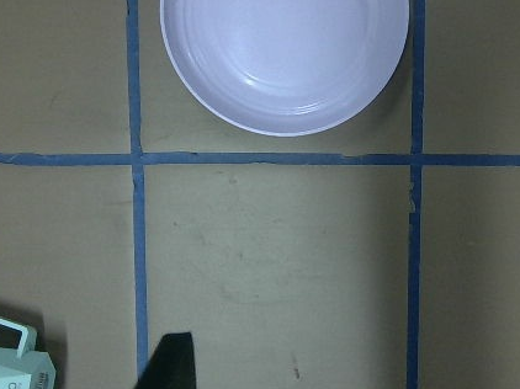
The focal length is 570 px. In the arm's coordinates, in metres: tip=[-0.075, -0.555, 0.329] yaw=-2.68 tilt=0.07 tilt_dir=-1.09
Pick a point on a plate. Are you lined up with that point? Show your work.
Plate: pixel (284, 5)
Spot straight below the gripper: (339, 184)
Offset right in the image ≈ -0.044 m
Offset up in the image ≈ 0.154 m
Image right, in the arm's axes = (cos(yaw), sin(yaw)) = (cos(-2.68), sin(-2.68)) = (-0.895, -0.445)
Image up, in the arm's axes = (-sin(yaw), cos(yaw)) = (0.445, -0.895)
Move = offset right × image right + offset up × image up = -0.044 × (-0.895, -0.445) + 0.154 × (0.445, -0.895) = (0.108, -0.118) m
Goal = tip + move = (-0.075, -0.555) + (0.108, -0.118) = (0.033, -0.673) m
Length of the move = √(0.108² + (-0.118)²) = 0.160 m
Lined up (within 0.02 m)? 0.160 ≥ 0.02, so no
